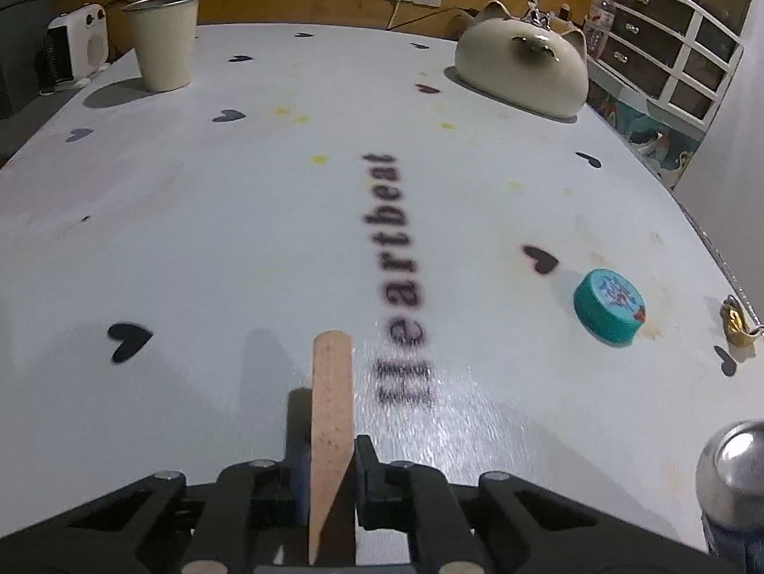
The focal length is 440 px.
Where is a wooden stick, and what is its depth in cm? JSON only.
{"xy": [332, 543], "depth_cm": 12.2}
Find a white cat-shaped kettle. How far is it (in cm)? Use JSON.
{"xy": [516, 61], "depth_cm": 39.1}
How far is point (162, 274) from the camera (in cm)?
22.5
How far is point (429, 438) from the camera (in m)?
0.180
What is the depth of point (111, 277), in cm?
22.2
